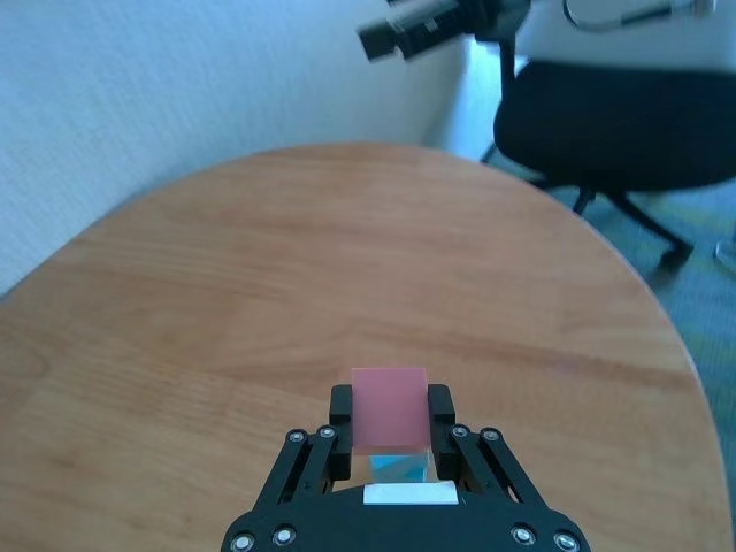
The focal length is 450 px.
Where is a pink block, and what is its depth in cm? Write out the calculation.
Location: (389, 396)
Edges: (391, 368), (391, 453)
Span in pixels = 453 - 368 = 85 px
True span ≈ 3.3 cm
Depth = focal length · true span / span in pixels = 450 · 3.3 / 85 = 17.5 cm
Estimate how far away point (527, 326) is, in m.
0.34
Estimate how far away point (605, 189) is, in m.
1.03
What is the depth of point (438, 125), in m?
1.20
